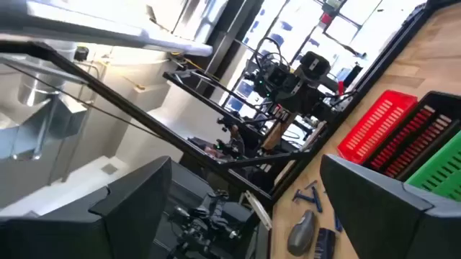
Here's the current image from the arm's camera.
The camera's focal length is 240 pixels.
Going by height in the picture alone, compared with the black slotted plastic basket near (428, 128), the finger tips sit lower.
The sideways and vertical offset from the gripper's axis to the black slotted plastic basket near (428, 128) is 29.0 cm to the right and 6.5 cm down.
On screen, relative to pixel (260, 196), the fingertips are higher.
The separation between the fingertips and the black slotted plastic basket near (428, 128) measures 37.9 cm.
